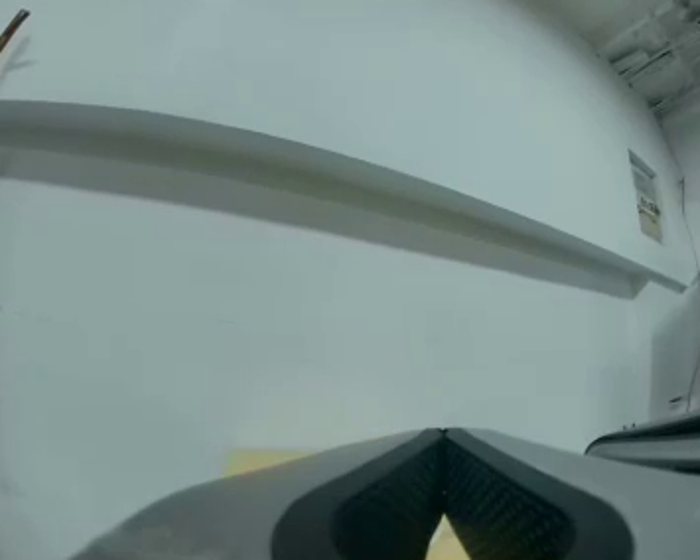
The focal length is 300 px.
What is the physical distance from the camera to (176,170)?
0.73 meters

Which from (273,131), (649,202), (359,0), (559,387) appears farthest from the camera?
(649,202)

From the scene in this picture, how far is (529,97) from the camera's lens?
0.91 meters

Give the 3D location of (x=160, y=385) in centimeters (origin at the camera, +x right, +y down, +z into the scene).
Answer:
(-45.6, 24.4, 66.8)

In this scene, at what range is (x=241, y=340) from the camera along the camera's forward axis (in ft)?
2.38

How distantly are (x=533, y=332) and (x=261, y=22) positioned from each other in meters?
1.32

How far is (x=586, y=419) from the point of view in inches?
37.87

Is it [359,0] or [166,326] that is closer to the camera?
[166,326]

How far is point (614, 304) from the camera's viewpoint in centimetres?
109.6

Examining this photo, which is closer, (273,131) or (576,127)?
(273,131)

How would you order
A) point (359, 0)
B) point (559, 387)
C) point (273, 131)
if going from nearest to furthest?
point (273, 131)
point (359, 0)
point (559, 387)

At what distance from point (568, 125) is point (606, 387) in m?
1.25

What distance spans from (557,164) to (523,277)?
0.46 m

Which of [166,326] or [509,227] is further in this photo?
[509,227]

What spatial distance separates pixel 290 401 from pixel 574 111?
5.304ft

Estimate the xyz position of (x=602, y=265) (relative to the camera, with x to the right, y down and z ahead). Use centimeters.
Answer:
(119.6, -6.8, 109.5)

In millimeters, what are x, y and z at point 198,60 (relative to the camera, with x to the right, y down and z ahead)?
(-398, -520, 623)

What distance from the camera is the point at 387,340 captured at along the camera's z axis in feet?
2.65

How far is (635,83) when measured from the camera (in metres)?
1.31

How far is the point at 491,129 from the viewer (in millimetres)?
825

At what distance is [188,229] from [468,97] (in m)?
0.90

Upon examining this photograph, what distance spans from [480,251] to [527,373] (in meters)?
0.48

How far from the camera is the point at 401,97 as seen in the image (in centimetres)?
74.8
